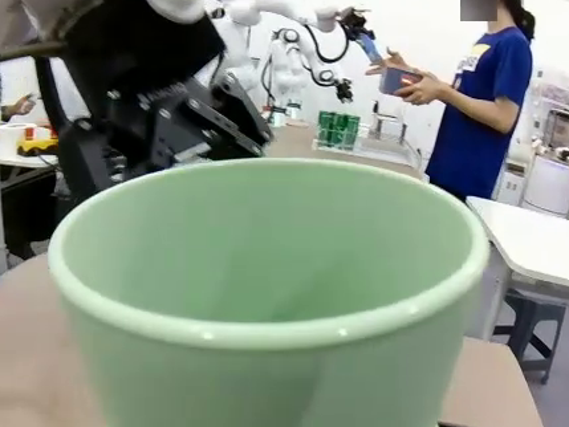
- Of the two, the point at <94, 106> and the point at <112, 251>, which is closest to the camera?
- the point at <112, 251>
- What's the distance from my viewpoint to the point at <503, 51>, in cm? A rough figure will do.
- 142 centimetres
- Camera-to-point at <283, 289> range, in cm? A rough figure will do.
- 13 centimetres
- camera to the point at <434, 15> longer than camera to the point at <533, 165>?
- yes
- From the camera, how far is the point at <407, 345>, in cm? A rough figure will do.
- 6 centimetres
